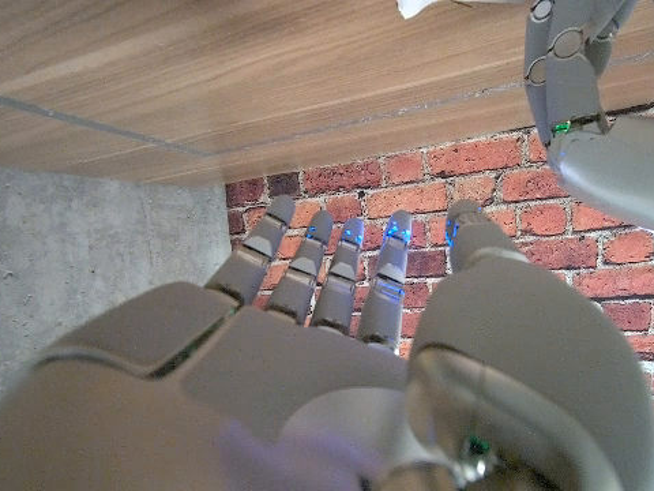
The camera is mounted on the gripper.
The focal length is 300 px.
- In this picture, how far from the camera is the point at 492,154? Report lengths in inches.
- From where the picture was taken, the point at 492,154 is about 24.3 in away.
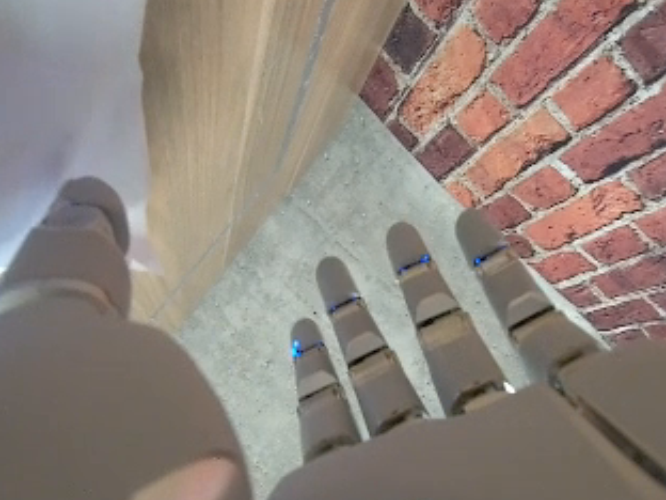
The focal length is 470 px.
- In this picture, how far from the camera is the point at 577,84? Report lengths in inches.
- From where the picture was taken, the point at 577,84 is about 22.9 in away.
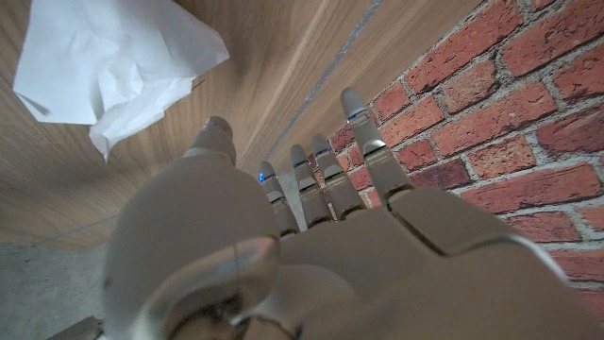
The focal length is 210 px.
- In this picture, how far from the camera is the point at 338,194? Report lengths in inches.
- From where the picture was taken, the point at 338,194 is about 4.6 in away.
